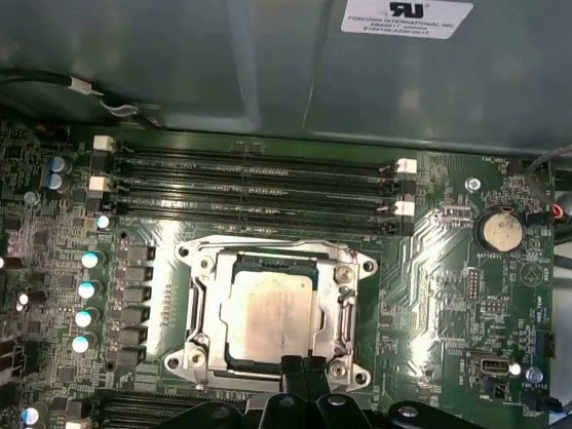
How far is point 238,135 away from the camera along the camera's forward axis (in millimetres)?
212

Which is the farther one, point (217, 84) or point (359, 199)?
point (359, 199)

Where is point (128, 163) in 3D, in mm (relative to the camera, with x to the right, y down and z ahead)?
(-80, -26, 205)

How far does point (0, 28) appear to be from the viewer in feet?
0.420

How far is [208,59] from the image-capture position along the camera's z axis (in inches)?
5.51

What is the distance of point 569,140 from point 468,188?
1.87 inches

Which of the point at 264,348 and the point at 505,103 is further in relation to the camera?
the point at 264,348

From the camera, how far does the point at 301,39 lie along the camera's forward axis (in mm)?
119

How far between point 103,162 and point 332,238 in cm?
11.8

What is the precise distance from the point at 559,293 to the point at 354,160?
0.443 ft

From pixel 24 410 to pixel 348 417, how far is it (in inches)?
6.99

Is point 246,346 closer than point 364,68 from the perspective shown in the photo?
No

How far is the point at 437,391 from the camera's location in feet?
0.668

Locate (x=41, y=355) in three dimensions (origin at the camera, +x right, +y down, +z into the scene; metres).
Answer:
(-0.123, 0.071, 0.199)

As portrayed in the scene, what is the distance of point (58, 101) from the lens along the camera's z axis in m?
0.183

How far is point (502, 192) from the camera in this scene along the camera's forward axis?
21.3 centimetres

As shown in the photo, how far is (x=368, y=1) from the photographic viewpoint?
9.9cm
